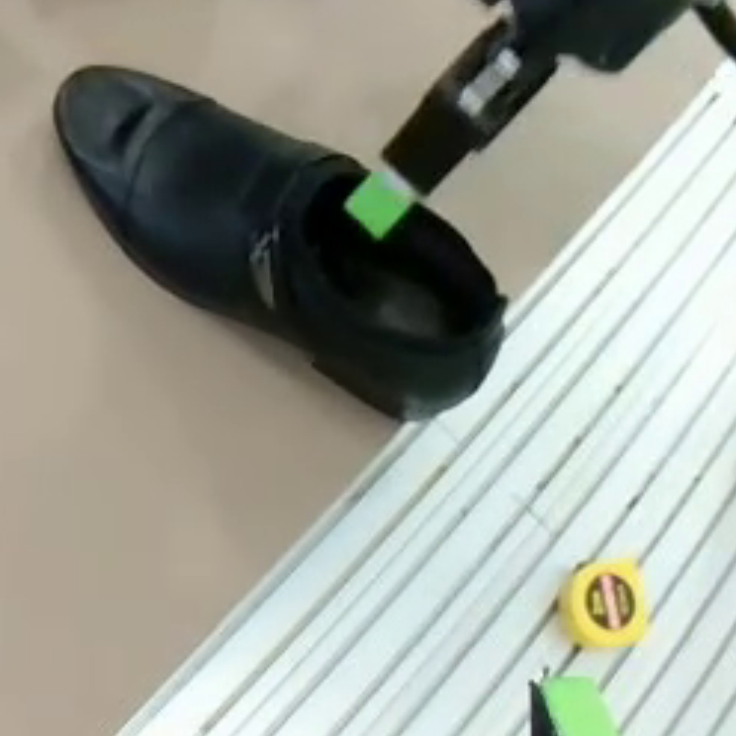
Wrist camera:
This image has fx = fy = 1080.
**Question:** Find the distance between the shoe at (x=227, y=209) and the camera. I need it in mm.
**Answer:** 529 mm.

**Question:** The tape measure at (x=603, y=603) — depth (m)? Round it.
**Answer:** 0.69 m.

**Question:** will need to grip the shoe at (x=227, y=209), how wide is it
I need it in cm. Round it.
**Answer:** 10 cm.

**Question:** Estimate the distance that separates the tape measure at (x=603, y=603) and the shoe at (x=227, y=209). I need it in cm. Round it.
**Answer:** 38 cm.

